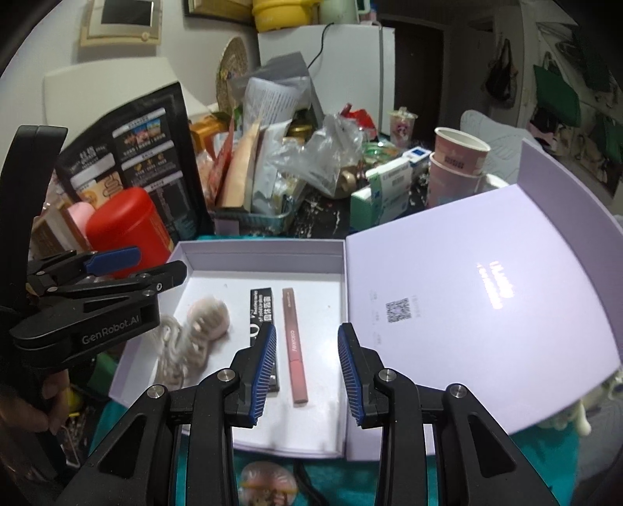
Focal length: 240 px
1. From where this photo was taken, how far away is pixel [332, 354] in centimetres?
It's roughly 23.5 cm from the lens.
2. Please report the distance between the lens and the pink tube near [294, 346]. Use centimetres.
About 23.0 cm from the camera.
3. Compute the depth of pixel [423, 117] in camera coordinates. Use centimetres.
Its depth is about 278.4 cm.
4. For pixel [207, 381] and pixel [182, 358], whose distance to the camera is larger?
The more distant is pixel [182, 358].
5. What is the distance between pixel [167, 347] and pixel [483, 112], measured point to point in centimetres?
Roughly 282.0 cm in a straight line.
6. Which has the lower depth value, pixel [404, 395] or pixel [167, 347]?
Pretty sure it's pixel [404, 395].
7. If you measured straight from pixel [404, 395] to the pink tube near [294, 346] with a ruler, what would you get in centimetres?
It comes to 17.4 cm.
